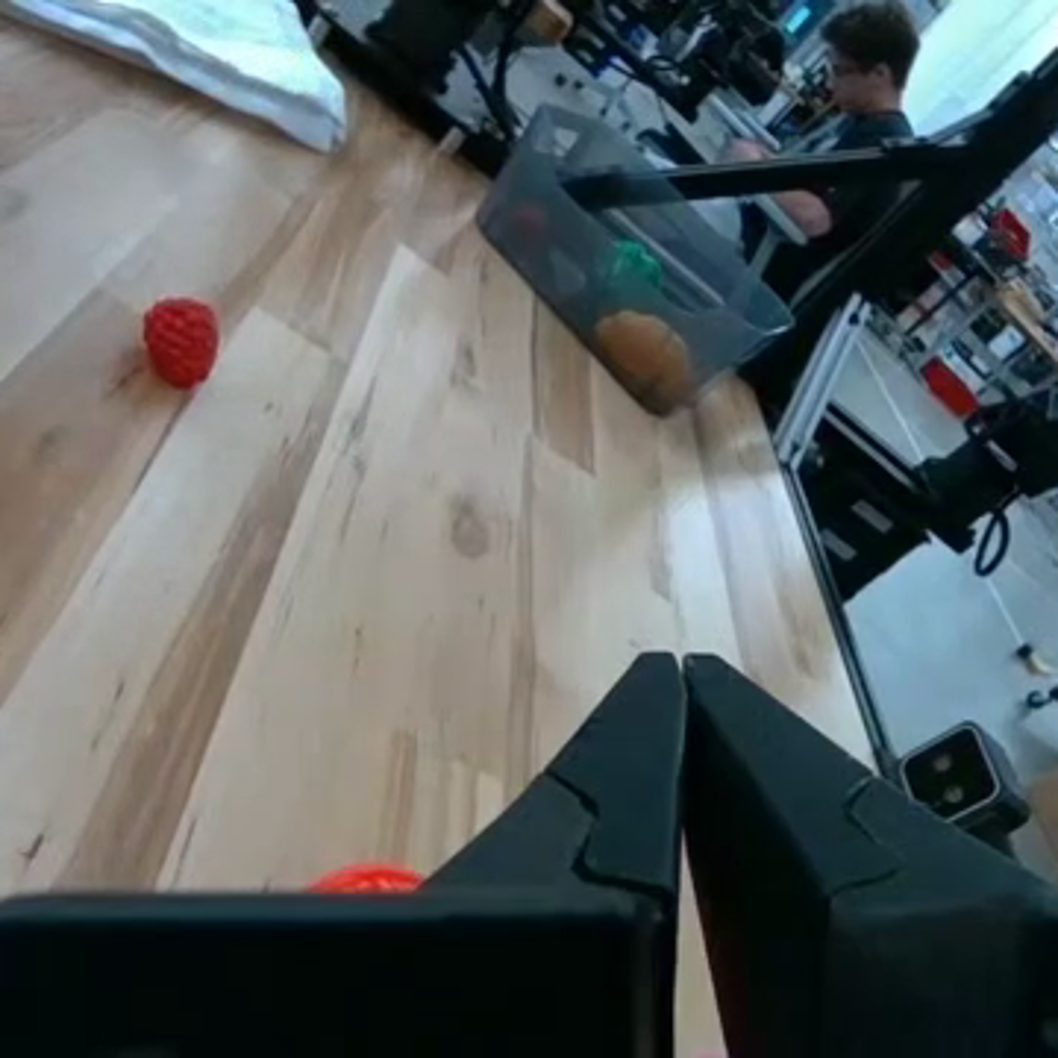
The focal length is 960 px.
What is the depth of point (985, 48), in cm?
403.5
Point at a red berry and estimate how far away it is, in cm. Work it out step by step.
Pixel: (180, 321)
Endpoints: (180, 298), (180, 386)
Size in the image = 386 - 298 = 88 px
True size ≈ 2.8 cm
Depth = focal length * true size / size in the image = 960 * 2.8 / 88 = 30.5 cm
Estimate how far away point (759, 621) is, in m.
0.51
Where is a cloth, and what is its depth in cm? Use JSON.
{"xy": [233, 48], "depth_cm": 48.2}
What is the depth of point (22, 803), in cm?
19.4
